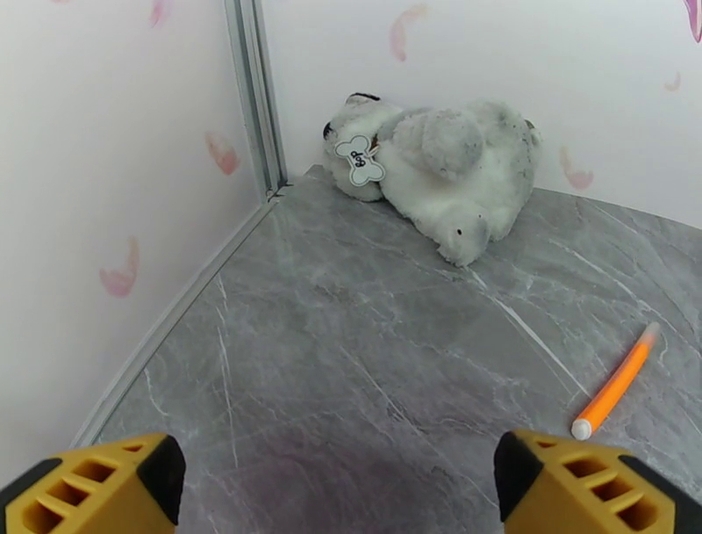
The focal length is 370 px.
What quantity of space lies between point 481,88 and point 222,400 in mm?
404

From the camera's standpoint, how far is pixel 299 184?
1.492ft

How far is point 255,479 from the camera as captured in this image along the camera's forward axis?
18.0 centimetres

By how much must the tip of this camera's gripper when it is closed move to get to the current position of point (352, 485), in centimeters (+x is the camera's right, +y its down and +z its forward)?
(0.4, 6.5, 8.5)

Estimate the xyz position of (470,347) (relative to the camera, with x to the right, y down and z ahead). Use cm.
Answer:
(8.9, 4.9, 24.0)

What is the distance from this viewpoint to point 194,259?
40.4 centimetres

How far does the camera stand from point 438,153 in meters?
0.243

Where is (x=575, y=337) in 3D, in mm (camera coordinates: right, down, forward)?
(176, 47, 231)

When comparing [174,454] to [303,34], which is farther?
[303,34]

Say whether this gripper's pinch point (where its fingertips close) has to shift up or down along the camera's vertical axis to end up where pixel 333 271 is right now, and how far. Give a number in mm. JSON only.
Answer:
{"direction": "up", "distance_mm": 51}

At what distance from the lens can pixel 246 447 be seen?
19.7 centimetres

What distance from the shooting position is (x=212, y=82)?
0.373 metres

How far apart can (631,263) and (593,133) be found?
16.6 centimetres

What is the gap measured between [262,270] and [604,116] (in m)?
0.423

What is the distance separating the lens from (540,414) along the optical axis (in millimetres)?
191

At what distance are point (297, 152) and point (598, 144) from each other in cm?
40.5

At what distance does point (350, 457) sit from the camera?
0.189 metres

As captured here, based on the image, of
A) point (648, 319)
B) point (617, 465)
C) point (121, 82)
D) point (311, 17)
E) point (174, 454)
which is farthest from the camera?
point (311, 17)

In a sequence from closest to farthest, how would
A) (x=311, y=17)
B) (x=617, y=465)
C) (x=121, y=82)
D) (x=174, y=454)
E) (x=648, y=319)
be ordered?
1. (x=617, y=465)
2. (x=174, y=454)
3. (x=648, y=319)
4. (x=121, y=82)
5. (x=311, y=17)

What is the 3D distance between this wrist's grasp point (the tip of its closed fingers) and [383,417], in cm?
12.5

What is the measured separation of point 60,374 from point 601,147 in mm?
616

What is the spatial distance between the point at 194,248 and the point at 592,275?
1.377 feet

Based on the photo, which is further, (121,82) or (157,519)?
(121,82)

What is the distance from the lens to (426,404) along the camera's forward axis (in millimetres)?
210

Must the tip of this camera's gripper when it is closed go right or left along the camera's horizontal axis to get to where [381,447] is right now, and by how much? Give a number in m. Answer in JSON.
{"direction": "right", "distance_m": 0.021}

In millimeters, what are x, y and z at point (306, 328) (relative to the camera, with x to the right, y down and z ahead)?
(-25, 39, 268)

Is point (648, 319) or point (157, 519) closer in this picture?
point (157, 519)
